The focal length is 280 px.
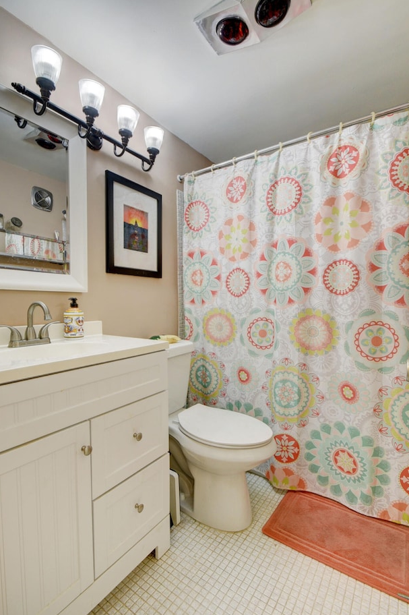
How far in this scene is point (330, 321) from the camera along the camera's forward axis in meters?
1.48

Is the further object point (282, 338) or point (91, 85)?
point (282, 338)

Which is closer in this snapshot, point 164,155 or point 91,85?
point 91,85

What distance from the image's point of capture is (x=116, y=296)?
5.19 ft

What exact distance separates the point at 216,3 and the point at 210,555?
7.38 ft

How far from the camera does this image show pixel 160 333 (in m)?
1.87

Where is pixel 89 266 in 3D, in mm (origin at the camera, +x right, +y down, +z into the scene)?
(-590, -209, 1449)

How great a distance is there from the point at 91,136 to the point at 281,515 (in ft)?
6.80

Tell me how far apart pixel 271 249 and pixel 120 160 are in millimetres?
995

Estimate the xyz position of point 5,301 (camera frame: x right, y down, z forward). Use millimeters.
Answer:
(-808, -23, 1135)

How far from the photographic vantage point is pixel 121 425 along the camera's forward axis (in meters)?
0.99

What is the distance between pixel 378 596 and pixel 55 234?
1925mm

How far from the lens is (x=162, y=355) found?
116 cm

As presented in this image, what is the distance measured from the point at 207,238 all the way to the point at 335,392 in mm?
1186

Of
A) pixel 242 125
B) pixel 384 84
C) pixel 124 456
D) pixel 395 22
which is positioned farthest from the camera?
pixel 242 125

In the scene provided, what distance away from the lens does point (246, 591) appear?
1055 mm

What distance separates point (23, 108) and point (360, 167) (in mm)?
1533

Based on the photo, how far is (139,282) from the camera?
1.73 meters

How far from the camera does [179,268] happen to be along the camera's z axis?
2.01 meters

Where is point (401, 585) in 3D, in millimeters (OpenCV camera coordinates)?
(738, 1044, 1070)

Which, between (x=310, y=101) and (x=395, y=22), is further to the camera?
(x=310, y=101)

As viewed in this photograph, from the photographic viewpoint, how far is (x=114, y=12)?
1.14 meters

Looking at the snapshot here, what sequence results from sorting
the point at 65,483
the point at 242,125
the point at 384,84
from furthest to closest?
the point at 242,125, the point at 384,84, the point at 65,483
